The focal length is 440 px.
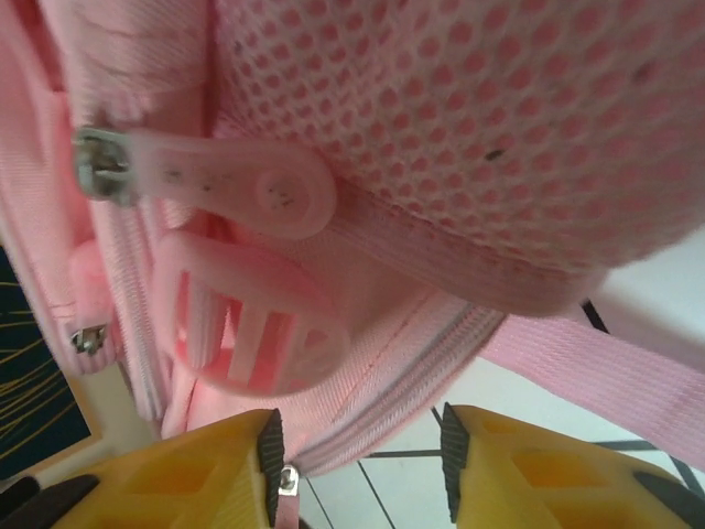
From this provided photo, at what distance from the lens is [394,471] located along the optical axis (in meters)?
0.27

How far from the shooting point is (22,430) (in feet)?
1.85

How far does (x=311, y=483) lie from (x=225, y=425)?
0.33 m

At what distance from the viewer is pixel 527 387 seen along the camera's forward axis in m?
0.17

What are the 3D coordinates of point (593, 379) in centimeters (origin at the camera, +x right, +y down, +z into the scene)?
(8.5, 3.9, 15.3)

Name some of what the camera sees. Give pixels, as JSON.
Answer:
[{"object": "pale plastic buckle", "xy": [248, 331]}, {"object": "pink mesh panel", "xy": [474, 121]}]

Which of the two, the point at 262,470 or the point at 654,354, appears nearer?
the point at 262,470

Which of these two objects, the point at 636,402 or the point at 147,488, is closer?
the point at 147,488

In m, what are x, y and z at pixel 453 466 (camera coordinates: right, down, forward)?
(0.020, 0.038, 0.084)

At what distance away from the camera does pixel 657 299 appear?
12.9 centimetres

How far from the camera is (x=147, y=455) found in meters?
0.07

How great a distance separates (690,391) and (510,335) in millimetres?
58

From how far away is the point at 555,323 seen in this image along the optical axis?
0.16 metres

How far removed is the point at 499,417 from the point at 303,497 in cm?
36.9

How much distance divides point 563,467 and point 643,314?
0.288ft

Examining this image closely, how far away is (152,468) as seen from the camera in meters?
0.07

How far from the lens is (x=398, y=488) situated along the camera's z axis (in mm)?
271

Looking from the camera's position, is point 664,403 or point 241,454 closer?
point 241,454
